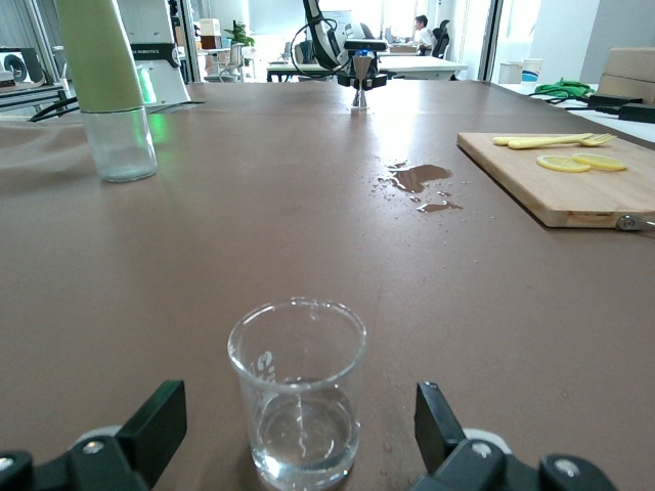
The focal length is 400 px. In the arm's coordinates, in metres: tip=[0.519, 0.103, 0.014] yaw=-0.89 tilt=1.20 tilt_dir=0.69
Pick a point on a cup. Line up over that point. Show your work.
Cup: pixel (297, 350)
Going straight down, the gripper lands at: (307, 430)
Gap right in the image ≈ -0.004 m
Gap up in the image ≈ 0.016 m
Image right, in the arm's axes = (cos(yaw), sin(yaw)) = (cos(-0.89), sin(-0.89)) = (0.629, -0.777)
Image up, in the arm's axes = (-sin(yaw), cos(yaw)) = (0.777, 0.629)
Move = gap right · image right + gap up · image up = -0.004 · (0.629, -0.777) + 0.016 · (0.777, 0.629) = (0.010, 0.013) m
Target = tip + move = (0.519, 0.103) + (0.010, 0.013) = (0.529, 0.116) m
Length of the move = √(0.010² + 0.013²) = 0.016 m
Lined up already (within 0.02 m)? 0.016 < 0.02, so yes
